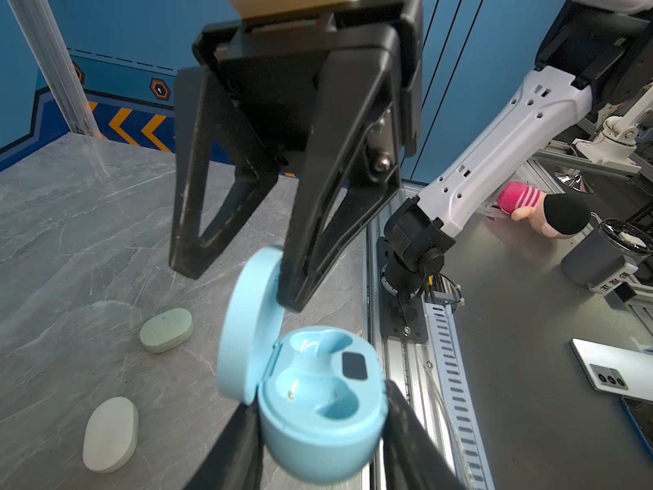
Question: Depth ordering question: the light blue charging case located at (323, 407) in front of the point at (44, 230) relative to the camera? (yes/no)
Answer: yes

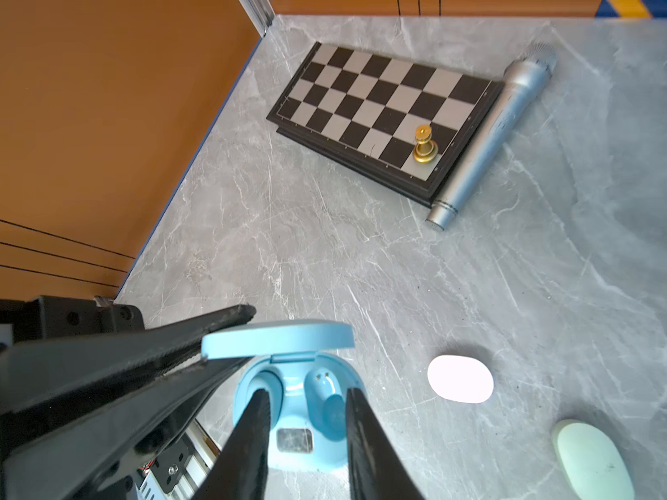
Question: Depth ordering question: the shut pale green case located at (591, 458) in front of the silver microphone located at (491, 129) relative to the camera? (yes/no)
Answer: yes

